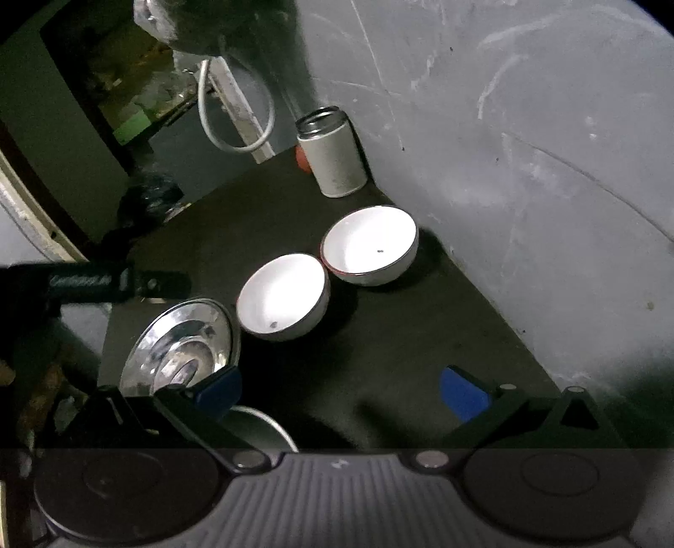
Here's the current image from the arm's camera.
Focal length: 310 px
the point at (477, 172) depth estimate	155 mm
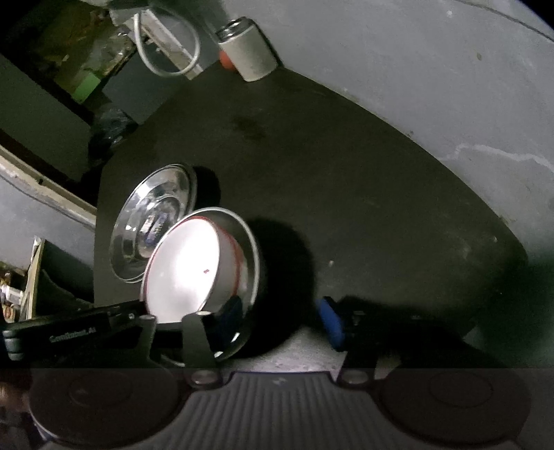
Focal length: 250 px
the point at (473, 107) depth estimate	116 mm
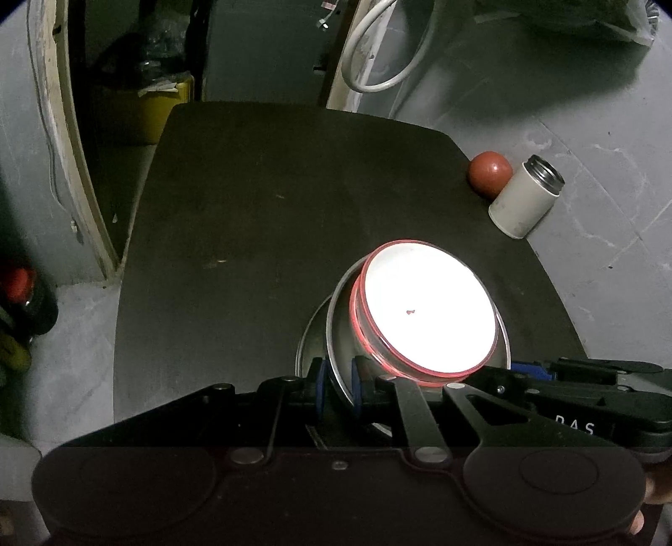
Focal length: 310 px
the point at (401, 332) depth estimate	145 mm
